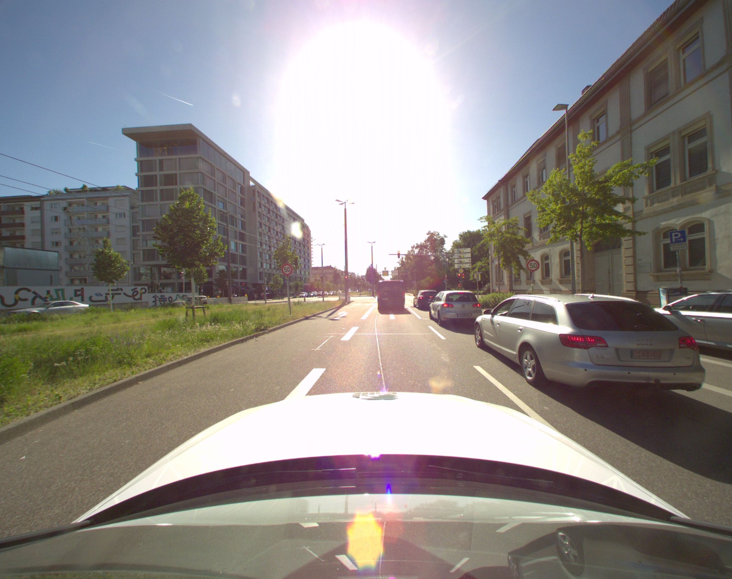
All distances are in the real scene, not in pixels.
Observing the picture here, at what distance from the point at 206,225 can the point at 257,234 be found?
2775 inches

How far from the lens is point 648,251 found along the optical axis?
1305cm

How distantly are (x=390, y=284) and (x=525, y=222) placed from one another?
14.2m

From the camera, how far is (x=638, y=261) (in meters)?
13.6

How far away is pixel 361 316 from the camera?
15.6 meters

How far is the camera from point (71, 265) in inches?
2534

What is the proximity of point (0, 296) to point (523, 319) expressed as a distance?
40.0m

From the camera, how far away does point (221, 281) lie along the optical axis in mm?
56073

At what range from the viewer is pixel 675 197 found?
11660 mm

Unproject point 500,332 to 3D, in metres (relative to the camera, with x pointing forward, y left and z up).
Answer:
(5.60, -2.66, -0.91)

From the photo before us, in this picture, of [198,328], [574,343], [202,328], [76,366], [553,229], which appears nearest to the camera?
[574,343]

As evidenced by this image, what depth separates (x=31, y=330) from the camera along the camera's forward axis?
1258cm

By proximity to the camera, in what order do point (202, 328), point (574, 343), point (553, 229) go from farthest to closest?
point (553, 229)
point (202, 328)
point (574, 343)

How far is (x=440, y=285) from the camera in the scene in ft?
254

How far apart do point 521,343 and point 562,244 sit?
18.7 m

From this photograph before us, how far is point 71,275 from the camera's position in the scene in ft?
206

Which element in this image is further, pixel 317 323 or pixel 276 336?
pixel 317 323

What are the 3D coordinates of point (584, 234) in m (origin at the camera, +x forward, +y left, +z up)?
(12.18, -9.50, 2.34)

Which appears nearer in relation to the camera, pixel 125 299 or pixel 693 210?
pixel 693 210

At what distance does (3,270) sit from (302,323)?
169 ft

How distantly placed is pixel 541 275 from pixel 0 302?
46297mm

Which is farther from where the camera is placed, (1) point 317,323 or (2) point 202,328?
(1) point 317,323

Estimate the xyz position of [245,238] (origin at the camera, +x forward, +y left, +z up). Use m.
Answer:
(73.95, 33.91, 13.12)
